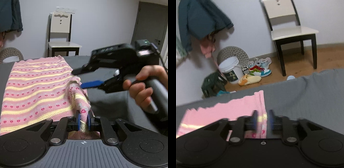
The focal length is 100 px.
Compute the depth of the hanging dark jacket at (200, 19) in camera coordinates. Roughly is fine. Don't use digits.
sixty-seven centimetres
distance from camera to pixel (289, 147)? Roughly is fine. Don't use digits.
five centimetres
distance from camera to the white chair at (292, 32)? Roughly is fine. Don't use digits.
seventy-two centimetres
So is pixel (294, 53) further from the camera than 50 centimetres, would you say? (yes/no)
yes
